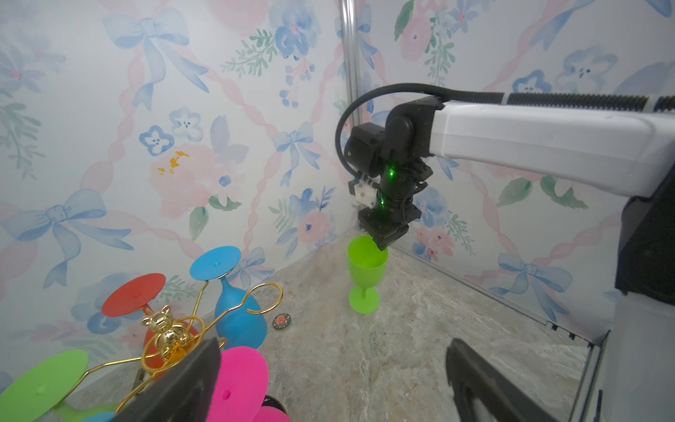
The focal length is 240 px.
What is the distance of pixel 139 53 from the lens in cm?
48.8

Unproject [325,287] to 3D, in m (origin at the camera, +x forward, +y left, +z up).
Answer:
(0.725, 0.020, -0.203)

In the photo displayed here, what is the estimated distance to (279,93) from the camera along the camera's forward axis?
68.0cm

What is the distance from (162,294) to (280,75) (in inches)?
25.43

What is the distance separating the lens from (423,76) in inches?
24.52

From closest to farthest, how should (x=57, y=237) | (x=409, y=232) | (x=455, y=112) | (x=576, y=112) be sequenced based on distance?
(x=576, y=112) < (x=455, y=112) < (x=57, y=237) < (x=409, y=232)

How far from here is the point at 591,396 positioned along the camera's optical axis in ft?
1.379

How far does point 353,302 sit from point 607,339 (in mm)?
538

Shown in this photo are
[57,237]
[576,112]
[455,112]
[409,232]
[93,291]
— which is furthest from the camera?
[409,232]

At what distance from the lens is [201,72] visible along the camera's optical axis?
559mm

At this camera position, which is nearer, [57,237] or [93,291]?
[57,237]

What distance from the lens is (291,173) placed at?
0.774 meters

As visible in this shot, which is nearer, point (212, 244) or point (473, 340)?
point (473, 340)

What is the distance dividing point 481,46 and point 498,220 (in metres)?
0.378

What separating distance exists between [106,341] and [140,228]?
277mm

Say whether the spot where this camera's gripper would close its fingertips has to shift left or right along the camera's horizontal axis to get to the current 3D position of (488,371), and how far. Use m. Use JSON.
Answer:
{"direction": "right", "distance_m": 0.049}

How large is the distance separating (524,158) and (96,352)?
911 mm

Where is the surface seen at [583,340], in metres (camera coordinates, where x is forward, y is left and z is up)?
(0.515, -0.549, -0.252)

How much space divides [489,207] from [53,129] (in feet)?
3.125

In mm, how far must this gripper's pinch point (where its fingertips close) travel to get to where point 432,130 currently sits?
272

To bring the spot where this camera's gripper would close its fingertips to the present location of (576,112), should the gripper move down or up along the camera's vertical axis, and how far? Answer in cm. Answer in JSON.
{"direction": "up", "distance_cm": 13.8}

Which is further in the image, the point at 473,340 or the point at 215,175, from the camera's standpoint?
the point at 215,175

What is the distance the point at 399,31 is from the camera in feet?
2.064

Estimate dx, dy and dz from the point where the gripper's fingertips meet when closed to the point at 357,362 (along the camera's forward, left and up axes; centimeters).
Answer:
(43.0, -5.8, -24.9)

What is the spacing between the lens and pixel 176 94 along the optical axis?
0.541 metres

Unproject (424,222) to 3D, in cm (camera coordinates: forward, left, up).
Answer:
(79.4, -31.2, -1.9)

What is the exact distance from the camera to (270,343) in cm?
59.2
